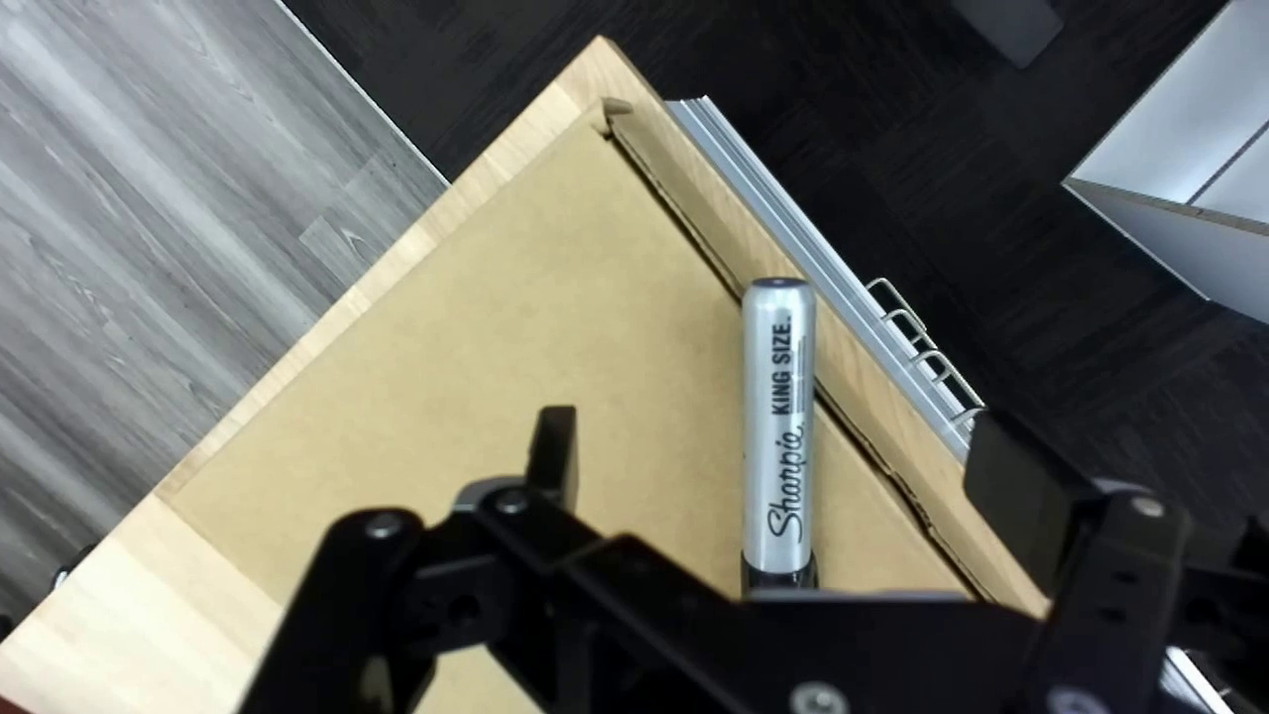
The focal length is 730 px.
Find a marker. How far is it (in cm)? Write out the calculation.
Position in the image: (777, 427)
Opposite edges: (744, 434), (812, 433)
Size in pixels = sqrt((812 - 744)**2 + (434 - 433)**2) = 68 px
True size ~ 2.0 cm
Depth = focal length * true size / size in pixels = 730 * 2.0 / 68 = 21.5 cm
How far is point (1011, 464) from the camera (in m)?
0.142
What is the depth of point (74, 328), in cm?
135.7
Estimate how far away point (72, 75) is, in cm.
119.2
